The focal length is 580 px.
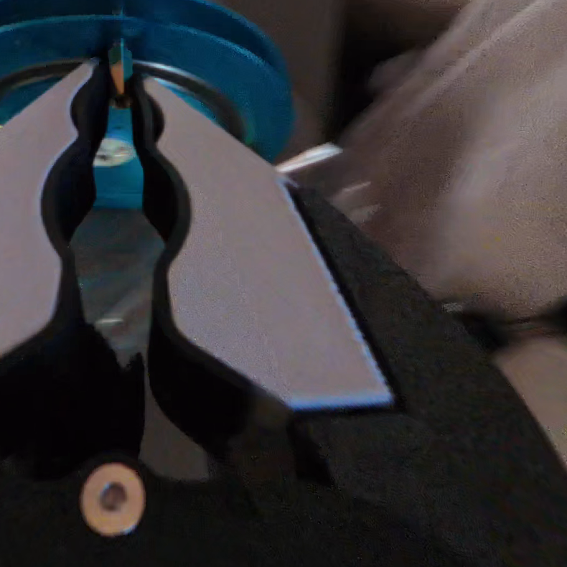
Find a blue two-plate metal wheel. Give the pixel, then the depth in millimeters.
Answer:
(29, 40), 126 millimeters

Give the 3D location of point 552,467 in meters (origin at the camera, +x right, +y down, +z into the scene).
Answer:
(0.024, 0.016, 0.074)

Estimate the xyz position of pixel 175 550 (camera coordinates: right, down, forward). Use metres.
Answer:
(-0.010, 0.021, 0.055)

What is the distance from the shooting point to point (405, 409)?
75mm

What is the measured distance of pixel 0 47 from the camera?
126 mm

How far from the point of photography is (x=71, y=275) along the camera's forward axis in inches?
3.00

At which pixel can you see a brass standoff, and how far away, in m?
(120, 87), 0.123 m

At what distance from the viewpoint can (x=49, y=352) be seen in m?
0.069

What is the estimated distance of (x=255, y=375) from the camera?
73 mm

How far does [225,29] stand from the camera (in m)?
0.140

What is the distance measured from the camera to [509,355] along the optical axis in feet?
0.939

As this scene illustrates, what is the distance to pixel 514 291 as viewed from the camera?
0.282m
